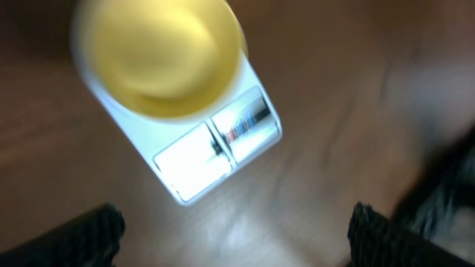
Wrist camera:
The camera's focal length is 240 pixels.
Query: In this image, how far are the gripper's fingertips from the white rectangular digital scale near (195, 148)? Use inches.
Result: 6.9in
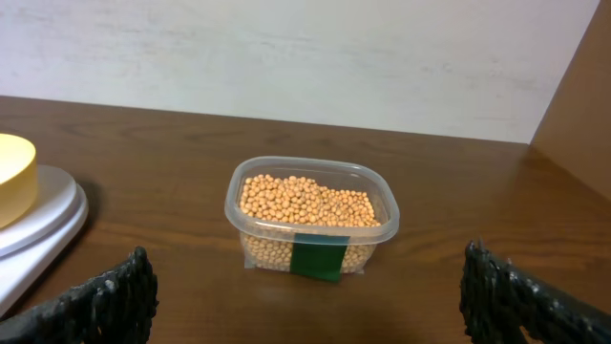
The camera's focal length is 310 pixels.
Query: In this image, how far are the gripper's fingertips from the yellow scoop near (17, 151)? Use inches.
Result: 12.7in
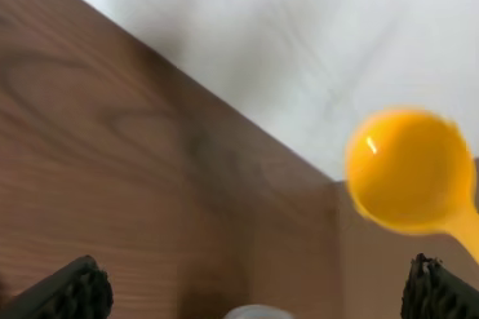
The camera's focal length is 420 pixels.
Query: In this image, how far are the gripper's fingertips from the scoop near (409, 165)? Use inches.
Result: 6.4in
